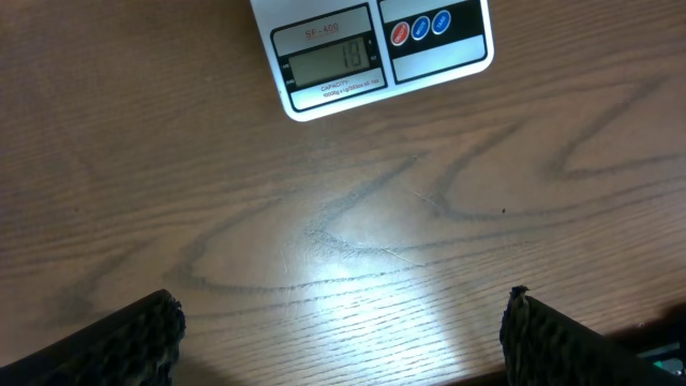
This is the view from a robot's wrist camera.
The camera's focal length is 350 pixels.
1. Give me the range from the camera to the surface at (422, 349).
Approximately 28.9 cm.
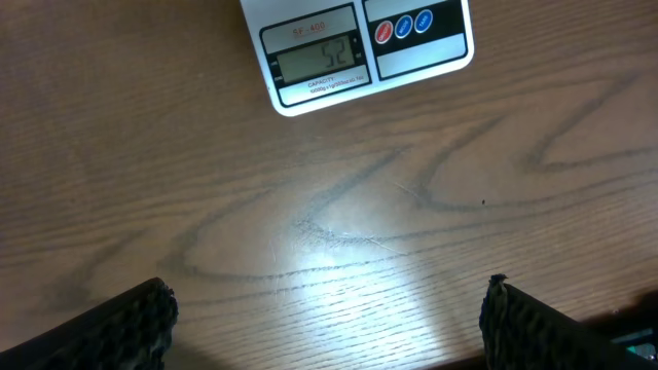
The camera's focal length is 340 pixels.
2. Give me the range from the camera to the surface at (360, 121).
Approximately 26.1 cm.
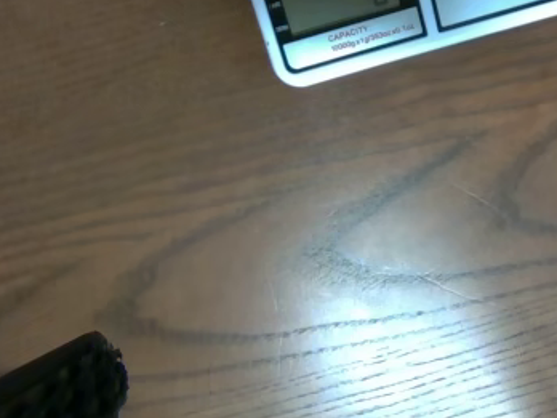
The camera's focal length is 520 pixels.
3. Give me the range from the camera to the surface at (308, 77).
Approximately 24.3 cm.
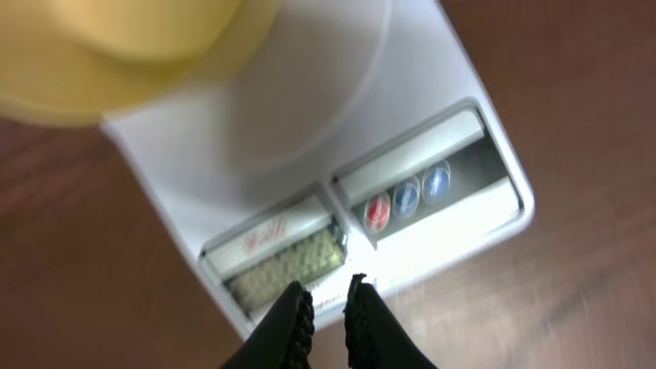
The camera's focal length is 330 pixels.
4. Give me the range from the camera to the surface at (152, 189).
Approximately 15.5 cm.
